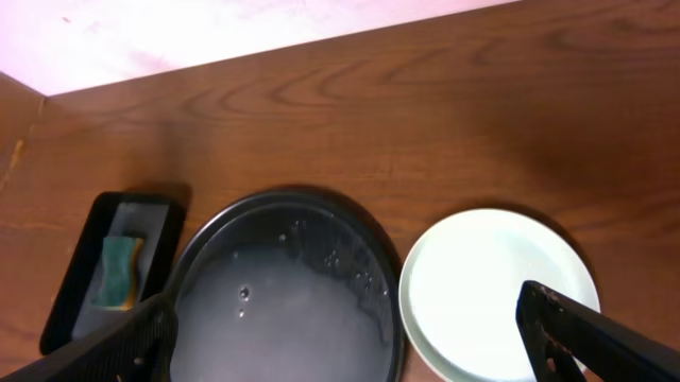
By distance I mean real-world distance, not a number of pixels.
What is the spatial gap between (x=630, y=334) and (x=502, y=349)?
33.1cm

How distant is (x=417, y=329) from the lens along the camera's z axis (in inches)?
14.82

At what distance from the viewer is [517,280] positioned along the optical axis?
1.186 feet

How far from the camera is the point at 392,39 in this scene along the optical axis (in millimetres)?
541

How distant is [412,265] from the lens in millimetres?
393

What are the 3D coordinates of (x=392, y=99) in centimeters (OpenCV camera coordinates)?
(8.1, -13.2, 50.4)

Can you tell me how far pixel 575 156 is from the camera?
15.33 inches

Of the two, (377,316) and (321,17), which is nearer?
(377,316)

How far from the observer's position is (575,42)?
434 mm

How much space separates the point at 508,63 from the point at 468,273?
0.286 metres

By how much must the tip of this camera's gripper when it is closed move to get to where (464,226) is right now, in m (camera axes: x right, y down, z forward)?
(0.145, 0.007, 0.295)

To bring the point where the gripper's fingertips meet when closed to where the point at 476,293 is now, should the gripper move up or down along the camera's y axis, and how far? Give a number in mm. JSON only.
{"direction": "down", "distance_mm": 78}

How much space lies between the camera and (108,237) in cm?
61.6

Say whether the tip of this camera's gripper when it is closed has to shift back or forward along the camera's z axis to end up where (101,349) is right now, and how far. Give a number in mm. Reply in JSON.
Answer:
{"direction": "back", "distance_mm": 27}

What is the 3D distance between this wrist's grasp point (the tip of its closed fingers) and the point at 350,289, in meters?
0.343

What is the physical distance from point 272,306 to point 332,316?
86 mm

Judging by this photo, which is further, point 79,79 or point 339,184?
point 79,79

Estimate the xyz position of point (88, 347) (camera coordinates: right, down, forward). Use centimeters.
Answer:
(-4.7, 3.0, 6.5)

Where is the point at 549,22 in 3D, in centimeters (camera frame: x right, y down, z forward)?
(28.4, -22.3, 45.6)

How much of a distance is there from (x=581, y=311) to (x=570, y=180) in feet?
1.230

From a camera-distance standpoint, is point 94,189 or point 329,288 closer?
point 329,288

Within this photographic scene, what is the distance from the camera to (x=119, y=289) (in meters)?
0.532

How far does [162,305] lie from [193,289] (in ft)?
1.533

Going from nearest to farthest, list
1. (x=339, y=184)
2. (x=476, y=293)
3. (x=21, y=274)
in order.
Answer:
1. (x=476, y=293)
2. (x=339, y=184)
3. (x=21, y=274)

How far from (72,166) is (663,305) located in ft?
3.236

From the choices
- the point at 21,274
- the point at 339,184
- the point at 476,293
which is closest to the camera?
the point at 476,293

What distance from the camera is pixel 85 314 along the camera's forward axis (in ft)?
1.878
